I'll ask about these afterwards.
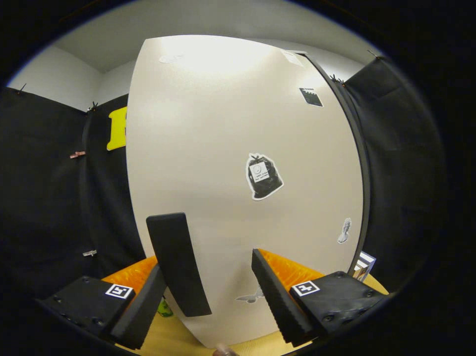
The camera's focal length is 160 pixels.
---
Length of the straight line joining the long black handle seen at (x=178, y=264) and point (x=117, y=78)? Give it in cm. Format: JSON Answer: {"result_cm": 170}
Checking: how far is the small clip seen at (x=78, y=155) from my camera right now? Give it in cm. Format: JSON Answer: {"result_cm": 60}
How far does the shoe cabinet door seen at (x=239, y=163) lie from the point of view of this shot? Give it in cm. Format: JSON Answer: {"result_cm": 15}
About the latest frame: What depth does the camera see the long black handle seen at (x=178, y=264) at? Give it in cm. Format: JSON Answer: {"result_cm": 11}
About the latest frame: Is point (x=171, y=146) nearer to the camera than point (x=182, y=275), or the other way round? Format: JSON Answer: {"result": "point (x=182, y=275)"}
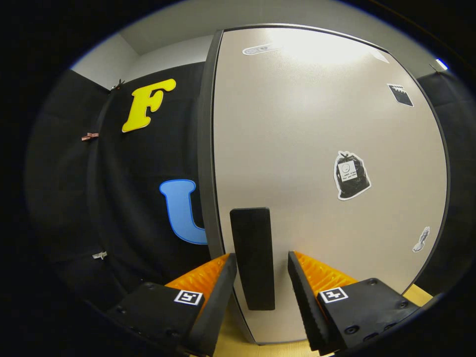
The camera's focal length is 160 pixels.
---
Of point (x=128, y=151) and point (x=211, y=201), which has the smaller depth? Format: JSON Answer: {"result": "point (x=211, y=201)"}
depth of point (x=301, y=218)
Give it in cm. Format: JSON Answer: {"result_cm": 14}
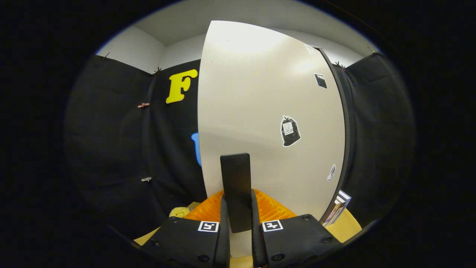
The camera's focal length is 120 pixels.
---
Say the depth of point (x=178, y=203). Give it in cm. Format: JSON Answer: {"result_cm": 79}
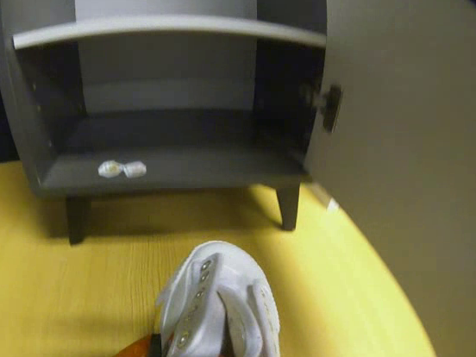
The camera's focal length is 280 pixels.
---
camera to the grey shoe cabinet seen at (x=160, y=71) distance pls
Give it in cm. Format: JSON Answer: {"result_cm": 52}
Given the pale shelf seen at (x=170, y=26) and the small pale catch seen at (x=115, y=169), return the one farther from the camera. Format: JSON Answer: {"result": "small pale catch"}
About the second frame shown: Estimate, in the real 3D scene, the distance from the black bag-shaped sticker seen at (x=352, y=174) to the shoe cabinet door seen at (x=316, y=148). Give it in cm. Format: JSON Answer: {"result_cm": 5}
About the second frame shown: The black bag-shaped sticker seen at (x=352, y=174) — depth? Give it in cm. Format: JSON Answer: {"result_cm": 13}
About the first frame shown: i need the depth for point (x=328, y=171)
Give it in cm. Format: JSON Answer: {"result_cm": 18}
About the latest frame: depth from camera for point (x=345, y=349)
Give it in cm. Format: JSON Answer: {"result_cm": 27}
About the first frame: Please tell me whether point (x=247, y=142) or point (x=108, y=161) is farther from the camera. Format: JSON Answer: {"result": "point (x=108, y=161)"}
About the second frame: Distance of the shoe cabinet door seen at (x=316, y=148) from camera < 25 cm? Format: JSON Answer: {"result": true}
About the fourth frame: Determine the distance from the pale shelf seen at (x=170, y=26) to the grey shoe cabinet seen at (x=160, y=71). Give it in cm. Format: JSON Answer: {"result_cm": 32}
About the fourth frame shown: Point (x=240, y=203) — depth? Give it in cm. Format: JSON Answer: {"result_cm": 52}
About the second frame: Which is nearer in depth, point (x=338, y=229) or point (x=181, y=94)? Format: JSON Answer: {"result": "point (x=338, y=229)"}
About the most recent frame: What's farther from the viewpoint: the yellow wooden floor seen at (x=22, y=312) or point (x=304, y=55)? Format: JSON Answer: {"result": "point (x=304, y=55)"}
